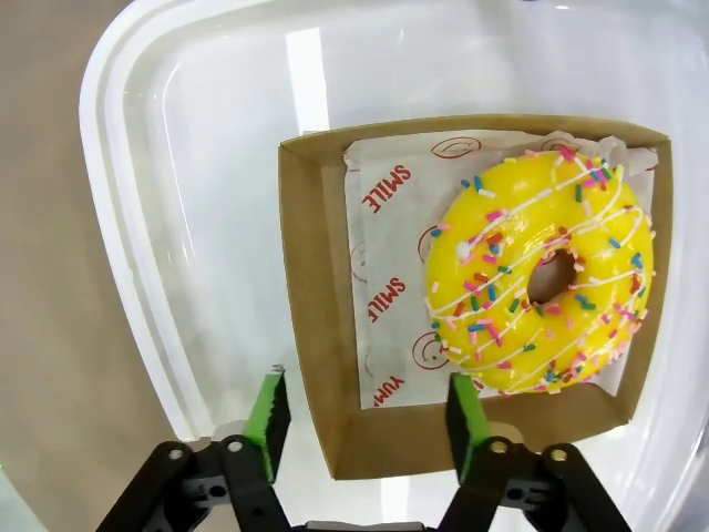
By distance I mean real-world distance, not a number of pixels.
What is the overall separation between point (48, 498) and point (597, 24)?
467mm

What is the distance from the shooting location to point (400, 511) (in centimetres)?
20.0

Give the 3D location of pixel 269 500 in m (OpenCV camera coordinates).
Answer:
(-0.019, 0.050, 0.079)

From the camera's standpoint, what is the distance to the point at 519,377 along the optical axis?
0.446 feet

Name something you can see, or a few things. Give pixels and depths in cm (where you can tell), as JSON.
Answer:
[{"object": "brown cardboard box", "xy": [316, 277], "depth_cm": 14.1}, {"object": "yellow sprinkled donut", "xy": [540, 277]}]

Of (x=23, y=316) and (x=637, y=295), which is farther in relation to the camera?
(x=23, y=316)

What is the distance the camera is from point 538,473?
0.09m

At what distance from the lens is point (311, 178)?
13.4 cm

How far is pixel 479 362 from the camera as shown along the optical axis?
0.14 meters

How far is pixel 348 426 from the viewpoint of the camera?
0.551ft

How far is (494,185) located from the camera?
121 millimetres

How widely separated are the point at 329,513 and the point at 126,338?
144 millimetres

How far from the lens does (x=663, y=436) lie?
19.3 cm

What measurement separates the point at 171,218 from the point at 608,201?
15.8 cm

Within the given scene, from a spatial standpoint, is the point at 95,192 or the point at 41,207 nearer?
the point at 95,192

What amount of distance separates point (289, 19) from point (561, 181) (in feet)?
0.34

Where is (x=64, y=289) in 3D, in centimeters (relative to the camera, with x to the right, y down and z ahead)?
(-14.5, 0.7, 16.4)

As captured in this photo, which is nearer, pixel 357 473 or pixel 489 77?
pixel 489 77
